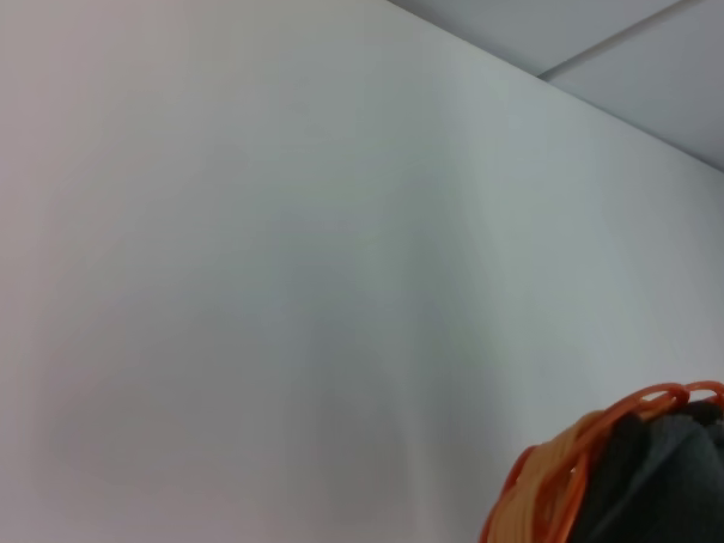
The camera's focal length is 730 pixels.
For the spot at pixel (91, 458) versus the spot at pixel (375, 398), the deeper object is the spot at pixel (375, 398).
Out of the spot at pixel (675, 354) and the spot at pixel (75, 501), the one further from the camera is the spot at pixel (675, 354).
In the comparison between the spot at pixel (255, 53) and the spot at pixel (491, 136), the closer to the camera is the spot at pixel (255, 53).
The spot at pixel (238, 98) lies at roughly 31.8 centimeters from the camera.
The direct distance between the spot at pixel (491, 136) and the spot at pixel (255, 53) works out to 17.1 centimeters.
